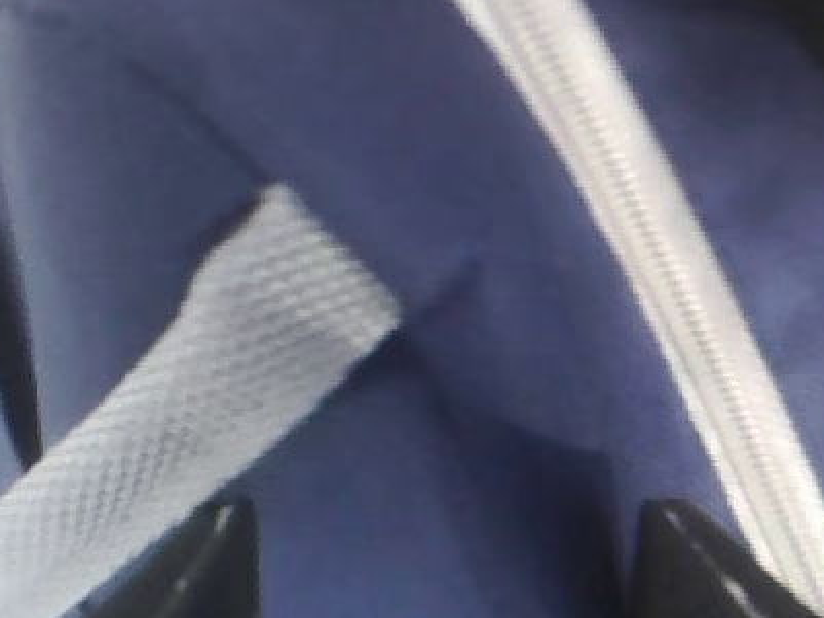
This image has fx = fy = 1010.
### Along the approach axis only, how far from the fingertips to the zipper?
~0.02 metres.

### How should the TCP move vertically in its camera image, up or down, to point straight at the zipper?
Up.

